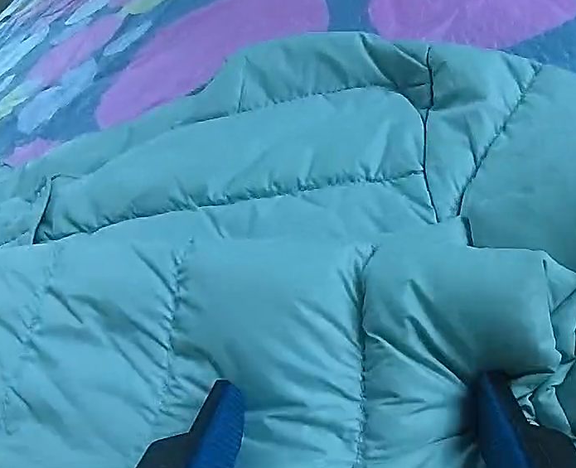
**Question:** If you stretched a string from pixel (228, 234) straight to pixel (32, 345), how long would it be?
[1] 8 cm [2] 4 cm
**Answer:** 1

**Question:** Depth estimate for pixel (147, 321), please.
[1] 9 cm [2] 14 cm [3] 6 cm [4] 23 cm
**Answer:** 2

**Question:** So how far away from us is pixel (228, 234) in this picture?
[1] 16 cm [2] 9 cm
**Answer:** 1

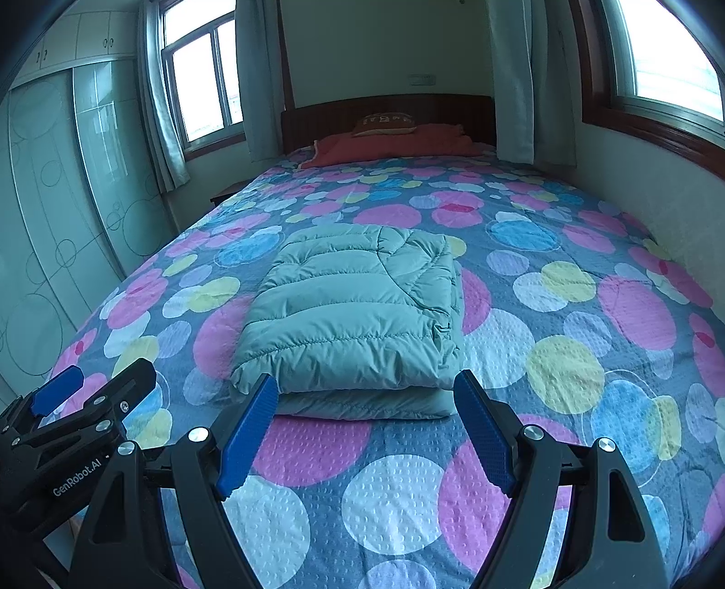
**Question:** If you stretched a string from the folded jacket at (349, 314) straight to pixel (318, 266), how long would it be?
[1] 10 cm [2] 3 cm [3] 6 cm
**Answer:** 1

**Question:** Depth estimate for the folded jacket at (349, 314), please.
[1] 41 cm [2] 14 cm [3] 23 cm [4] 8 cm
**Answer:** 3

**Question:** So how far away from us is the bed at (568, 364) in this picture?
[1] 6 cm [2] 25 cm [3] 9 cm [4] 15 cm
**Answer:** 2

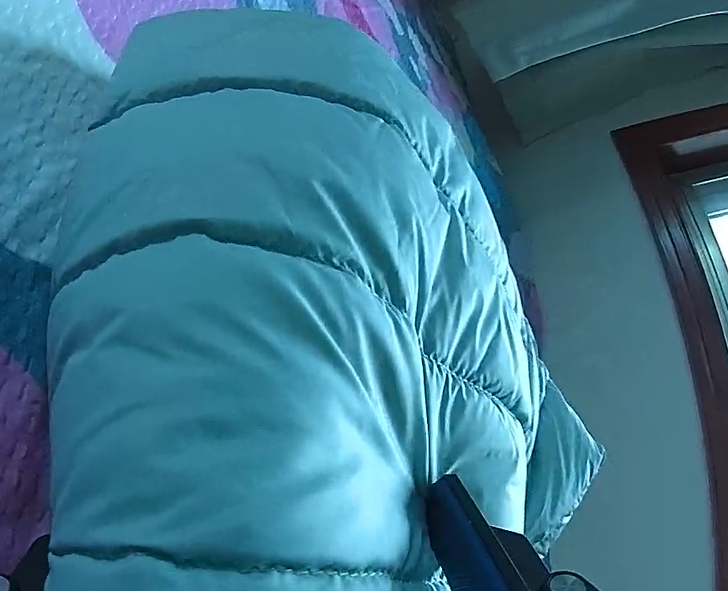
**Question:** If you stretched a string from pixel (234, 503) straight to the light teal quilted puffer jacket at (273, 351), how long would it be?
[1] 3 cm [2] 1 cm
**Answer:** 1

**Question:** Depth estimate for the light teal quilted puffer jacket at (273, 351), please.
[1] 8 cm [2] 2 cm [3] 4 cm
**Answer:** 1

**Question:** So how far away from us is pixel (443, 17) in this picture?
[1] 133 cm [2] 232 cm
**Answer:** 1

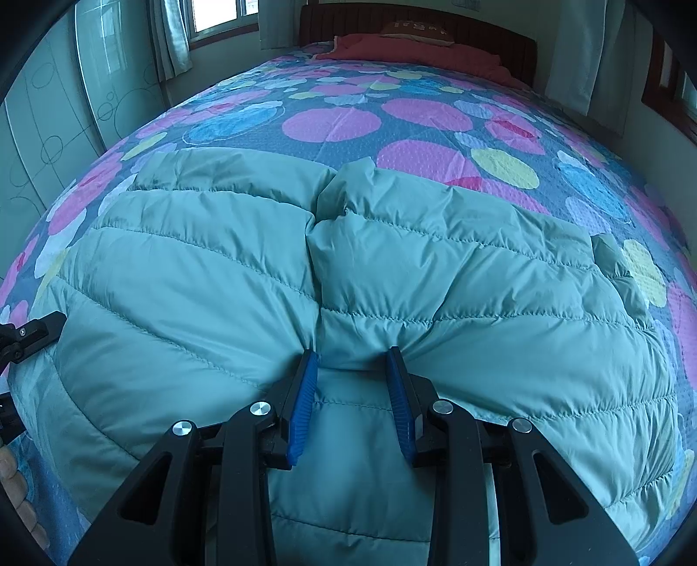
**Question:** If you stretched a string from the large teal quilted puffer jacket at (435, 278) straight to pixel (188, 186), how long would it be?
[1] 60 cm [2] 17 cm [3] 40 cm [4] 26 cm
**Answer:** 2

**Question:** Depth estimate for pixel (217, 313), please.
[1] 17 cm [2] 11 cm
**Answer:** 2

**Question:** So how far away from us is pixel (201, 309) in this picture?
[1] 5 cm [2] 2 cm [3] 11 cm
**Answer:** 3

